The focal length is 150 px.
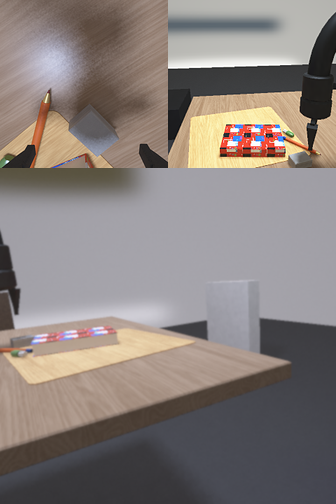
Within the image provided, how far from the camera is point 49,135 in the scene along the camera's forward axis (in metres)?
0.193

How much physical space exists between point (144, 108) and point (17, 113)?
0.534 feet

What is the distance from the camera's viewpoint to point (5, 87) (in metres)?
0.177

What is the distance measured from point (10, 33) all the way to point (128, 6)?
0.441 feet

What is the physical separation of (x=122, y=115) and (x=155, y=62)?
0.078 metres

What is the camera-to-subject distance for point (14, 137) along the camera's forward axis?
19.3cm

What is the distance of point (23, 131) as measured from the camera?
19.0cm

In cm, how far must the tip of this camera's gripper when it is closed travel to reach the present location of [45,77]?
9.8

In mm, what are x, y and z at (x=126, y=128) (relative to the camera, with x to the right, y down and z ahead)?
(58, 61, 198)

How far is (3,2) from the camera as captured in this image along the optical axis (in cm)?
15.5

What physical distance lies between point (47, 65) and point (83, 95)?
57 mm

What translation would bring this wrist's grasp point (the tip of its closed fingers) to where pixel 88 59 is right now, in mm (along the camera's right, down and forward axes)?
(3, -79, 59)

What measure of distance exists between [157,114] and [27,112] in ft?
0.556

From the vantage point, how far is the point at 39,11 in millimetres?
159

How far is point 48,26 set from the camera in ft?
0.534

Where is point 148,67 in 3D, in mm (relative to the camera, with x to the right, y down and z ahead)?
(80, -21, 179)

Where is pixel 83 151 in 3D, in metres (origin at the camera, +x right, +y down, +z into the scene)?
(-0.001, 0.092, 0.201)

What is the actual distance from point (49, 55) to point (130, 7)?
10.5 centimetres

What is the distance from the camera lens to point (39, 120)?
17.6cm

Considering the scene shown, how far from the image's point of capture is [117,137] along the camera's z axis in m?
0.174
